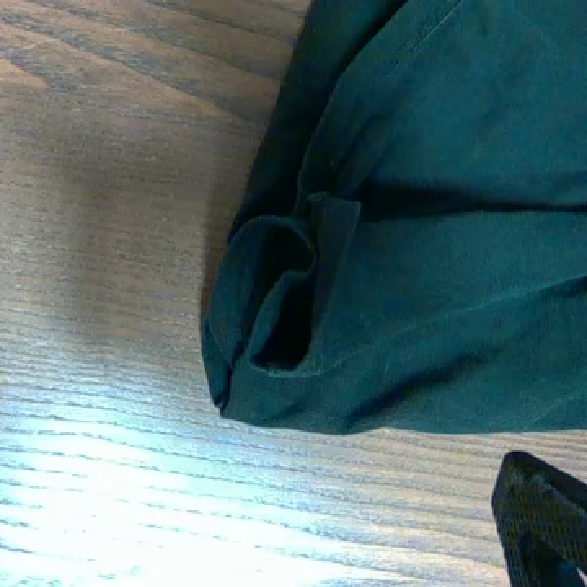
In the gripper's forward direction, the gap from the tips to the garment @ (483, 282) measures 13.0 centimeters.
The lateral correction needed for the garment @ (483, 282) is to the right.
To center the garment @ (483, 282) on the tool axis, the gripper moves 10.5 centimeters right and 2.1 centimeters down.
